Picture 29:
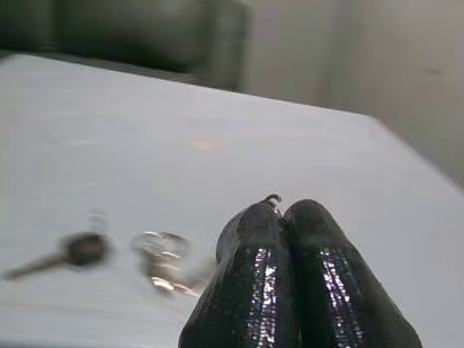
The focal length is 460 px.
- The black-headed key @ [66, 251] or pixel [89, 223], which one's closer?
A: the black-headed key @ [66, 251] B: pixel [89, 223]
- A
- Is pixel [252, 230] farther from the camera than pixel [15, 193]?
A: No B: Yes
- A
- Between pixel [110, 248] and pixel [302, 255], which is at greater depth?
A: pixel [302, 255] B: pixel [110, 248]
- B
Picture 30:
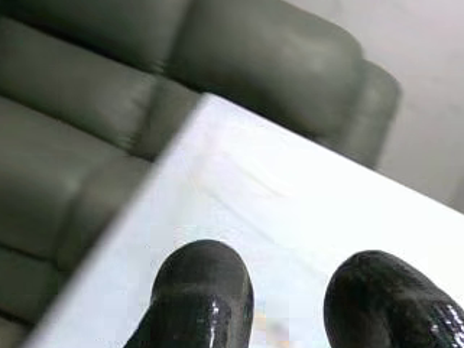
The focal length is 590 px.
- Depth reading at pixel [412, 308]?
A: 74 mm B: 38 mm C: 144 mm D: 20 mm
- A
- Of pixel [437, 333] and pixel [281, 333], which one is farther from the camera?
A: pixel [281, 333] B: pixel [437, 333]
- A
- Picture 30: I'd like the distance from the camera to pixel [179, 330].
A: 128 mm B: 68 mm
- B
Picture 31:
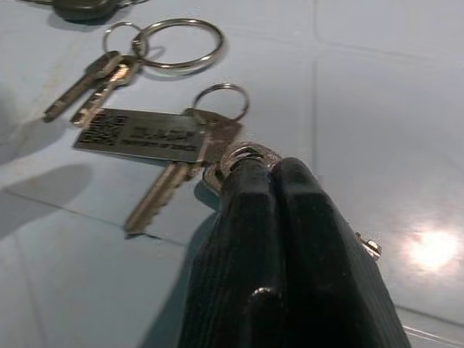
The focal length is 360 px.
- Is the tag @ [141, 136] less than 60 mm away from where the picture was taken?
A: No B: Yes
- A
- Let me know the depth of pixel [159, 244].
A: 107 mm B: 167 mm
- A
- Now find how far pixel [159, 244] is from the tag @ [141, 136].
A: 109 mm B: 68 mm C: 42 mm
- C
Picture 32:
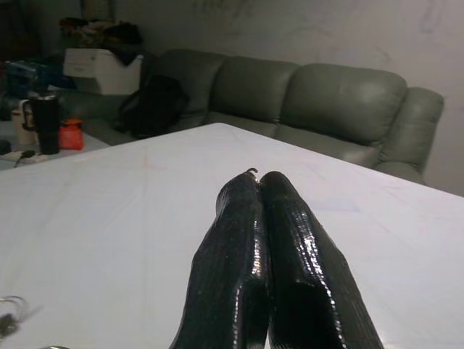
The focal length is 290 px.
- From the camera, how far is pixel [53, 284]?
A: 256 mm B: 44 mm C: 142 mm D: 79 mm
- A
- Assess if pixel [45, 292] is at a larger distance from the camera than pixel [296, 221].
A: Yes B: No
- A
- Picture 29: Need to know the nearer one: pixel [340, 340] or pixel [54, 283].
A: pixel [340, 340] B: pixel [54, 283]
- A
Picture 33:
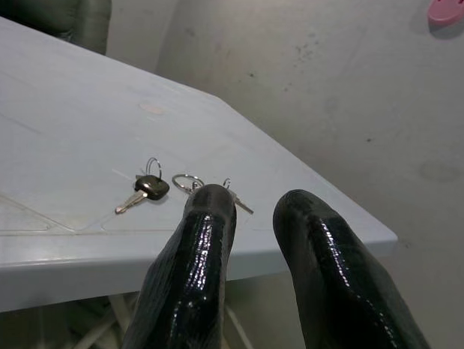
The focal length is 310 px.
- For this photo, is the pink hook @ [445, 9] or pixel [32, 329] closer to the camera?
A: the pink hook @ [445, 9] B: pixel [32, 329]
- A
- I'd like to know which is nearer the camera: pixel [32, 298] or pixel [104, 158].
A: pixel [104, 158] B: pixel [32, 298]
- B
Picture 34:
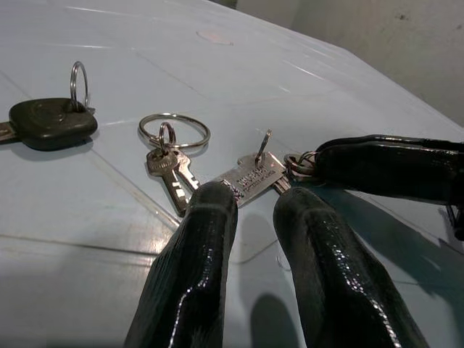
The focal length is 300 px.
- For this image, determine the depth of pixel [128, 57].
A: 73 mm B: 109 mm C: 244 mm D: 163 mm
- C
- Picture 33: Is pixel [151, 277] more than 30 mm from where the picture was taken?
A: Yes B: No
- A
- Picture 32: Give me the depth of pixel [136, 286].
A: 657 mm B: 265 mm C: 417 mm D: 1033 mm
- B
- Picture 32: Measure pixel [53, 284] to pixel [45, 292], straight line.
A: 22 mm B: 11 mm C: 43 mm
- B
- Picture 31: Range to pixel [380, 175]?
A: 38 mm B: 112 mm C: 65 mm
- B
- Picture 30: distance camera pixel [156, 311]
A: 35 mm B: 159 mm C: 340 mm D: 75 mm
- D
